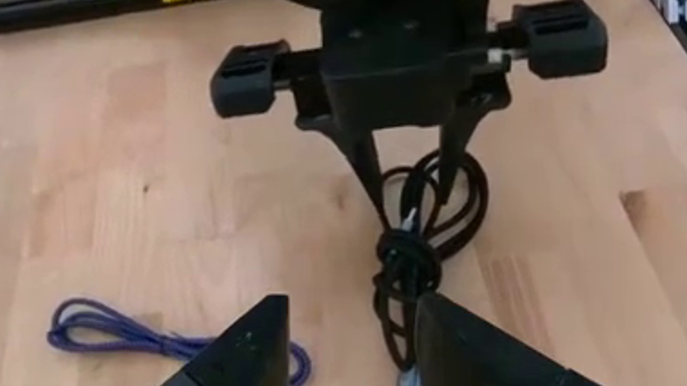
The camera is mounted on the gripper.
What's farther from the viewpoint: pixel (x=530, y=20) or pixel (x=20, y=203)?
Pixel (x=20, y=203)

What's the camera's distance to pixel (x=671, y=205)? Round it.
0.37 m

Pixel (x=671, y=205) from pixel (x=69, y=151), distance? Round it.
0.40 m

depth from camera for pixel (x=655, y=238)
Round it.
0.35 m

